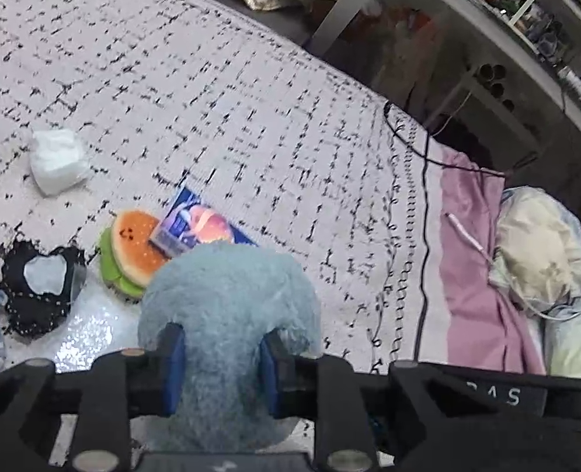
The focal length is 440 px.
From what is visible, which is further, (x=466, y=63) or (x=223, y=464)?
(x=466, y=63)

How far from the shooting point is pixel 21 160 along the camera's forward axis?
11.03 inches

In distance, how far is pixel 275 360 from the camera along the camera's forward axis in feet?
0.369

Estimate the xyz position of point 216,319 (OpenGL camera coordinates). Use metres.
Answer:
(-0.023, -0.027, -0.137)

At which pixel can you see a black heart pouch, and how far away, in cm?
[41,285], 22.3 cm

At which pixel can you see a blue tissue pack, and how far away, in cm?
(196, 226), 27.4 cm

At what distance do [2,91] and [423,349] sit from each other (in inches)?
17.68

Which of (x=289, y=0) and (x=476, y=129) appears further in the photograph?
(x=476, y=129)

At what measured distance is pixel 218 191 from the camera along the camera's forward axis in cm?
35.7

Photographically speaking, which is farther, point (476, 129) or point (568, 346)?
point (476, 129)

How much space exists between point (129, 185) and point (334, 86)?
0.359 metres

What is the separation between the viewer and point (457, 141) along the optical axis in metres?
1.047

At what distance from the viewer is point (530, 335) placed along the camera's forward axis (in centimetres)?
50.6

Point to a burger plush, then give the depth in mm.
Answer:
(131, 253), 253 mm

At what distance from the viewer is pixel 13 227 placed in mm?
250

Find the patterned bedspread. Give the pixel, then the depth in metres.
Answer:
(169, 75), 0.433 metres

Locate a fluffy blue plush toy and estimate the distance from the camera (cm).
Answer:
(228,302), 14.1 cm

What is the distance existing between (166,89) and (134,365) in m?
0.370

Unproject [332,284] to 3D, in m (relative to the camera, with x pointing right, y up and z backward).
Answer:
(0.034, -0.038, -0.343)

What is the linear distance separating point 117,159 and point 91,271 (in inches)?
4.29

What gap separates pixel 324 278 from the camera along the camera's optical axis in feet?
1.127

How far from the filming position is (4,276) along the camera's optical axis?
0.221m
